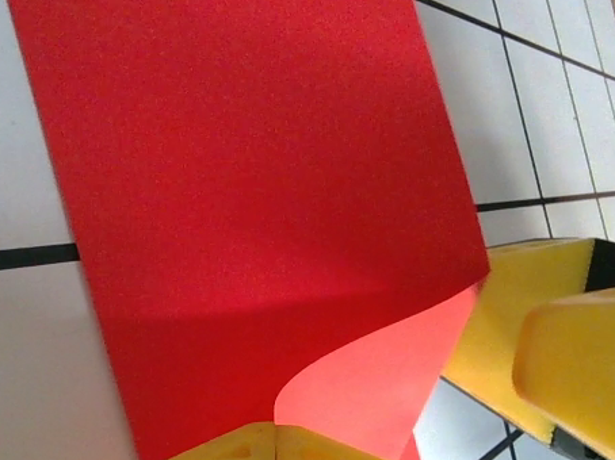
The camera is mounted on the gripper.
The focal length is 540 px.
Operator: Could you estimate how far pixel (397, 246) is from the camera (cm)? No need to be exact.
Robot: It's roughly 16 centimeters from the lens.
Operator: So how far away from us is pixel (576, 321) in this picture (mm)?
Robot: 80 millimeters or so.
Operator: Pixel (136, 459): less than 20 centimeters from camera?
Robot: yes
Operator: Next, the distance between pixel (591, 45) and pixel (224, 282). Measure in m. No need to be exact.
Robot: Close to 0.44 meters.
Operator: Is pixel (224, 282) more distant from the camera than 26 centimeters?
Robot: no
